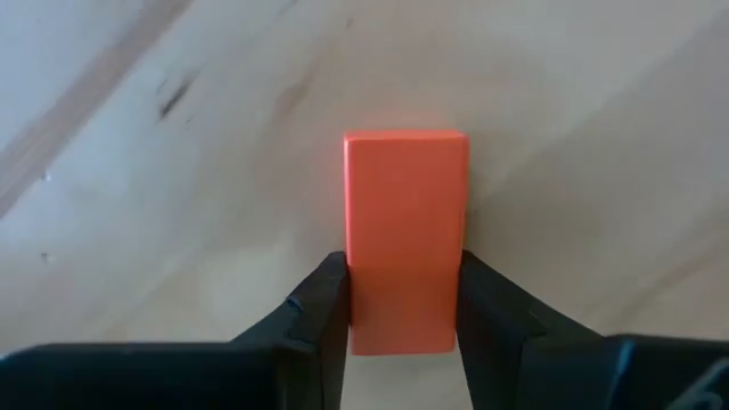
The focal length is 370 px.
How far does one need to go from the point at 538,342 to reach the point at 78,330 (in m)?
0.13

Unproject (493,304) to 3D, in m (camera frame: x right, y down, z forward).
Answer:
(0.026, 0.019, 0.074)

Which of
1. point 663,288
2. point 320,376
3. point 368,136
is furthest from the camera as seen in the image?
point 663,288

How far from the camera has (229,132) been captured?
0.317 feet

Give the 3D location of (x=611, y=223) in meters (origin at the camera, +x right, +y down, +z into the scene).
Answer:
(0.070, 0.004, 0.105)

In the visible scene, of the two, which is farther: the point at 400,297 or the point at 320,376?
the point at 400,297

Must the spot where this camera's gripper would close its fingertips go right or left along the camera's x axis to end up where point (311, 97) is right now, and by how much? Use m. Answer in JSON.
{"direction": "left", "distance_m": 0.024}

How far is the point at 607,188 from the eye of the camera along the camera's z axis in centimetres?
10.2

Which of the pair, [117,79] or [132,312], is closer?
[117,79]

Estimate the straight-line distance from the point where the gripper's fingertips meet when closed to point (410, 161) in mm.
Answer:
38

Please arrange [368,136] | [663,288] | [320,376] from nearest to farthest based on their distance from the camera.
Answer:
[320,376] → [368,136] → [663,288]

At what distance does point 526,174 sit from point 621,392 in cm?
6.6

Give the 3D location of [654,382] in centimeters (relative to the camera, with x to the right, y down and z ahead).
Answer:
(3.1, 1.9, 3.9)

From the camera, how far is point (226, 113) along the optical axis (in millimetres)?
95

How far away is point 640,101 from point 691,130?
0.056 ft

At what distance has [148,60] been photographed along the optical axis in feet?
0.30

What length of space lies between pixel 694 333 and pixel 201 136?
16.2 centimetres

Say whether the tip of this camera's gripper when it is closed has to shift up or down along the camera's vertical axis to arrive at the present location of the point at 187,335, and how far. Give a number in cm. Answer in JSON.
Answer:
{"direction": "down", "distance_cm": 2.2}

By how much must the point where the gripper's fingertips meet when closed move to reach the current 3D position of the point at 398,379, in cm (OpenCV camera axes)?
(0.0, 3.8, 1.4)

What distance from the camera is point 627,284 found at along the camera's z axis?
0.366 ft

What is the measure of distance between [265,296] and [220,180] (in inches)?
1.48

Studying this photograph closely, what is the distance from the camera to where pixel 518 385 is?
6.5cm

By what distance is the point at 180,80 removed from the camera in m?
0.09

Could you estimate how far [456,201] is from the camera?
0.290ft

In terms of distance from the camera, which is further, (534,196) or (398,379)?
(398,379)

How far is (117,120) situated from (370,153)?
0.07 m

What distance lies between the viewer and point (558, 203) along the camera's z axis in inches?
4.07
